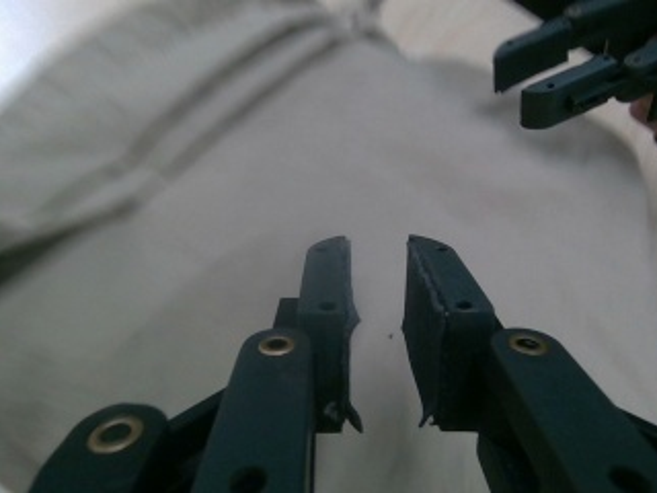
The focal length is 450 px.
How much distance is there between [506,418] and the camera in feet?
0.217

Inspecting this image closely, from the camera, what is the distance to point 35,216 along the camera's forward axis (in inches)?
6.52

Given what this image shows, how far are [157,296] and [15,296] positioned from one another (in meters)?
0.043

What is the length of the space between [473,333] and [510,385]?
0.041 ft

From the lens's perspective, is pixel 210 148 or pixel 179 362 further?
pixel 210 148

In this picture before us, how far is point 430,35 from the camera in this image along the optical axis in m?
0.381

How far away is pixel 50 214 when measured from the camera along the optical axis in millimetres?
169

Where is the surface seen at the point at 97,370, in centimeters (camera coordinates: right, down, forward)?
(-6.9, 3.7, 13.4)

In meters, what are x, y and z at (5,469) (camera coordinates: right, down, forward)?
(-0.075, 0.052, 0.104)

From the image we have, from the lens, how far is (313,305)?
0.078 m

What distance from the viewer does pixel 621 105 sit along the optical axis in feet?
1.394

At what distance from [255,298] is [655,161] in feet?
1.277

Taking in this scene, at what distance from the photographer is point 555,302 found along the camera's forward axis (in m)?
0.221

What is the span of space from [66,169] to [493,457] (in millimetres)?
184

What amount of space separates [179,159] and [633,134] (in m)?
0.400

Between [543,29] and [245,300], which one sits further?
[543,29]

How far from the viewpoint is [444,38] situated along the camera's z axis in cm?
38.8

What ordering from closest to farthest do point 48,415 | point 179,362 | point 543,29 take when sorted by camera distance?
point 48,415 < point 179,362 < point 543,29

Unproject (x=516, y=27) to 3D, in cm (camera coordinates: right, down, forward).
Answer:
(19.5, -22.7, 45.6)

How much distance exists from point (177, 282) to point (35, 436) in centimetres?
6.8

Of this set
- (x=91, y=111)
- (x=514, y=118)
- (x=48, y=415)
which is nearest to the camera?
(x=48, y=415)

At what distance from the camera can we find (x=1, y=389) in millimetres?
116

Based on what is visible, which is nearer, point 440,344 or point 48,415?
point 440,344
